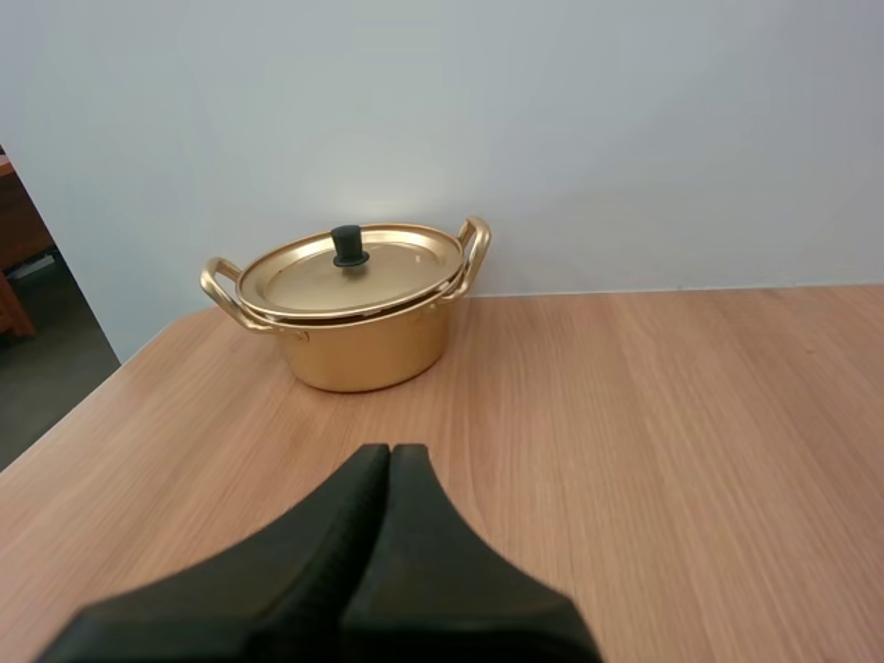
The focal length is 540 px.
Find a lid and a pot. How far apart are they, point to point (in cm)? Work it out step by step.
Lid: at (351, 270), depth ~ 39.5 cm
Pot: at (354, 310), depth ~ 34.0 cm
Offset in the image plane ~ 3.4 cm
Depth offset = 39.5 - 34.0 = 5.5 cm
Total distance = sqrt(offset in the image plane**2 + depth offset**2) = sqrt(3.4**2 + 5.5**2) = 6.5 cm
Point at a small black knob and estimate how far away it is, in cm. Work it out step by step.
Location: (346, 235)
Edges: (348, 225), (352, 266)
Span in pixels = sqrt((352 - 348)**2 + (266 - 225)**2) = 41 px
Actual span ~ 3.0 cm
Distance = focal length * actual span / span in pixels = 540 * 3.0 / 41 = 39.5 cm
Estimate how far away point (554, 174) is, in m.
0.441
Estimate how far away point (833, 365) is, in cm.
36.5
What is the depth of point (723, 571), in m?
0.242
